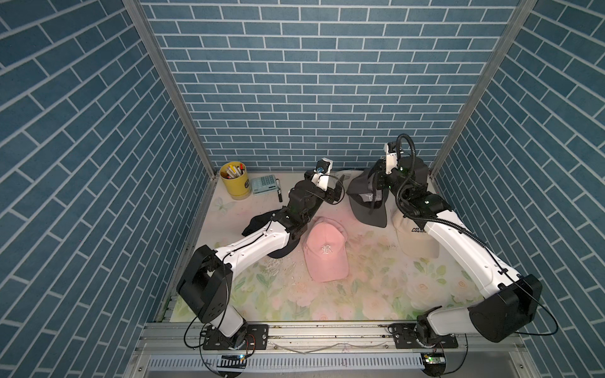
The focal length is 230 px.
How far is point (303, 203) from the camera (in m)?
0.595
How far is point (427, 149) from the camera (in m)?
1.158
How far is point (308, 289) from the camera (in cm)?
85.5
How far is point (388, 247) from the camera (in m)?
0.964
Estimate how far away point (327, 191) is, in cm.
69.4
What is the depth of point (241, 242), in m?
0.509
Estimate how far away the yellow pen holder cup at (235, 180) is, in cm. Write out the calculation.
Real span: about 17.8 cm
Endpoints: (235, 161), (235, 199)
Span in pixels = 199 - 161 = 38 px
Depth = focal length * real span / span in pixels = 230 * 17.8 / 38 = 107.7 cm
